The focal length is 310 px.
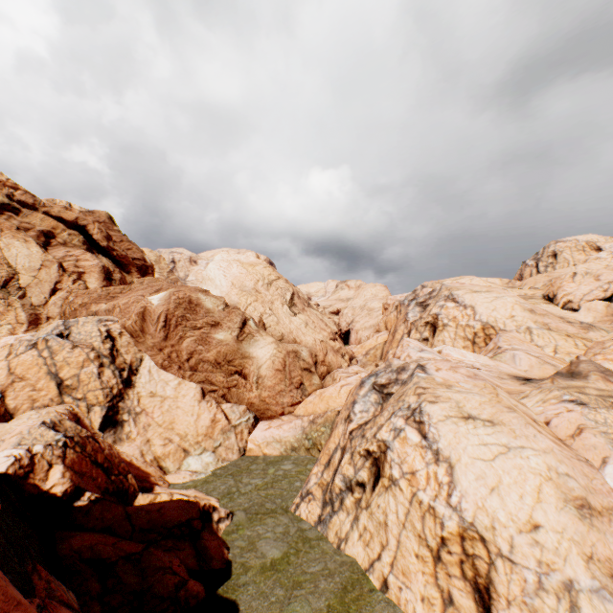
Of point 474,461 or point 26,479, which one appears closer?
point 474,461

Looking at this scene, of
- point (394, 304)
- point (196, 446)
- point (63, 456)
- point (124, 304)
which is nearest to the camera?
point (63, 456)

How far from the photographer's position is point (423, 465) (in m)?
10.6

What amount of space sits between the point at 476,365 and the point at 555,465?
545 inches

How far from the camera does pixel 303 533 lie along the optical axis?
13.3 metres

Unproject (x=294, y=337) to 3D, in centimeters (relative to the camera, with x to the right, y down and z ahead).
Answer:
(-134, 348, 3431)

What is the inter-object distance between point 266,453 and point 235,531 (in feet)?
33.7

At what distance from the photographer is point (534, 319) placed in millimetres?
29734

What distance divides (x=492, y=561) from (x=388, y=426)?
4.90 metres

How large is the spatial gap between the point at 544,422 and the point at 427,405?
5175 mm

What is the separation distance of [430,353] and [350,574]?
1196 cm

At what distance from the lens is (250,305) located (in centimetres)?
3631

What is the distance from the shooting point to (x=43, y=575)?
23.7ft

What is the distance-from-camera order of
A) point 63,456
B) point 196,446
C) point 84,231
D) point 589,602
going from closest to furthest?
point 589,602 → point 63,456 → point 196,446 → point 84,231

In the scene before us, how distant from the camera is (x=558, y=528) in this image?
8.48 metres

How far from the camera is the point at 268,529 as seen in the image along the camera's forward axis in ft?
44.9

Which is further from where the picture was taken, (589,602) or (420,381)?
(420,381)

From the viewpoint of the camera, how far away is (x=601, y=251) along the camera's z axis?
79750mm

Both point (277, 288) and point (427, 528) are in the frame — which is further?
point (277, 288)

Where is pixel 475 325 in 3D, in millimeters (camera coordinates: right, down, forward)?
(17073, 1886, 30953)

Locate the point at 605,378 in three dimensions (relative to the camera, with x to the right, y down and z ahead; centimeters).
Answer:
(1695, 410, 1736)

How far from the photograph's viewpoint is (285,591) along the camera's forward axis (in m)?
10.2

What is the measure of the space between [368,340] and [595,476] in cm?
4943
